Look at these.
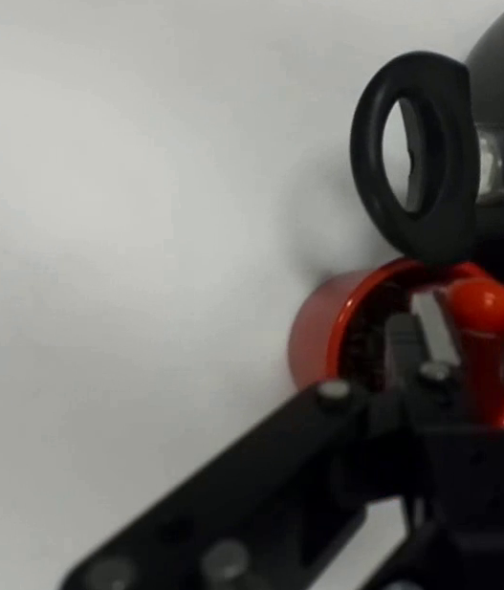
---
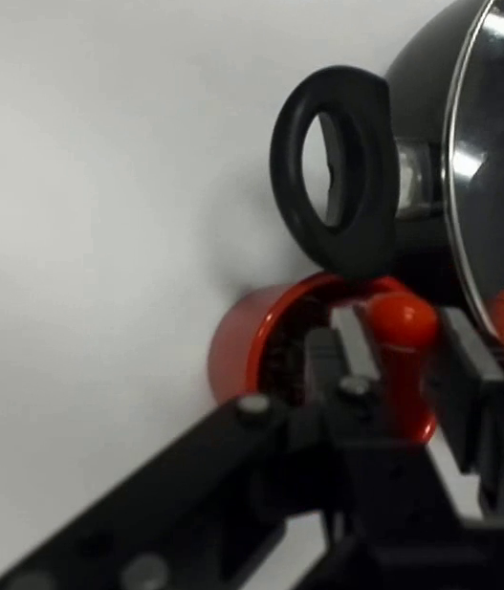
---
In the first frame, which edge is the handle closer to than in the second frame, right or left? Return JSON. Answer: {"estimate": "right"}
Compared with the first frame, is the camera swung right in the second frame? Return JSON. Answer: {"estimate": "yes"}
